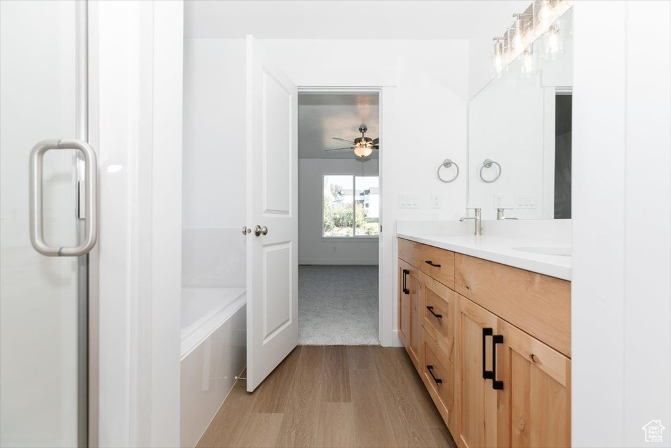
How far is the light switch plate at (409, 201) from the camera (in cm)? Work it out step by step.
Endpoints: (398, 201), (418, 201)
True size ≈ 15.4 cm
Apparent size = 418 − 398 = 20 px
Focal length ≈ 310 px
Distance = focal length × true size / apparent size = 310 × 15.4 / 20 = 238.7 cm
